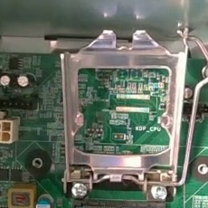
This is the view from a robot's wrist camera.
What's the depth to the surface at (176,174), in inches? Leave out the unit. 6.2
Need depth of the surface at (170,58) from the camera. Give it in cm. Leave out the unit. 13.6
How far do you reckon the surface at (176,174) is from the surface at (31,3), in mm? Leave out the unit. 96
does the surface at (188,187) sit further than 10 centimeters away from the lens Yes.
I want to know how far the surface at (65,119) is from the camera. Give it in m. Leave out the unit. 0.145
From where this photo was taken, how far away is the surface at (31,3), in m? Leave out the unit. 0.103
